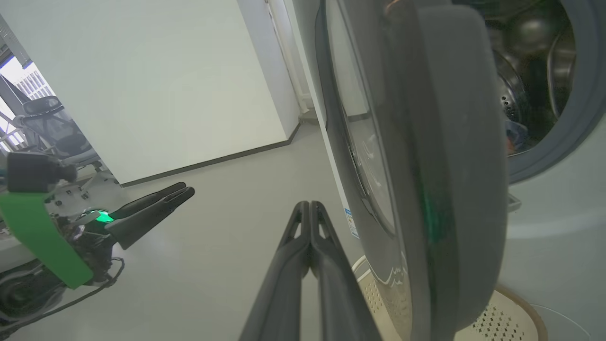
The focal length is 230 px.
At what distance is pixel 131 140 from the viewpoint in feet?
5.978

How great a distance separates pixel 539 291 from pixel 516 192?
152 mm

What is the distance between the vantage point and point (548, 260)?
0.919 ft

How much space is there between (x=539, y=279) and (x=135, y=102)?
2199 mm

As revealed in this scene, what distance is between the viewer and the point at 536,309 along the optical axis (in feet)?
1.057

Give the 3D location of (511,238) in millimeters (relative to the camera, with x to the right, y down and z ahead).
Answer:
(299, 95, 316)

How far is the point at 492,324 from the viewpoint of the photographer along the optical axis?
370mm

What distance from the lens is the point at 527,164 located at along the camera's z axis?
27.1 centimetres

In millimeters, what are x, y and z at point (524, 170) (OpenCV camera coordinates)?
(278, -2, 276)

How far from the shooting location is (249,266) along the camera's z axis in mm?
743

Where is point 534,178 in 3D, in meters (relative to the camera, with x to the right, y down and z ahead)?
(0.285, 0.008, 0.269)

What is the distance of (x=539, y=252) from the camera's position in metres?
0.286

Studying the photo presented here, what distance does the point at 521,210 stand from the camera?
0.975ft

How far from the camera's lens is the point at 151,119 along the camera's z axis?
5.777ft
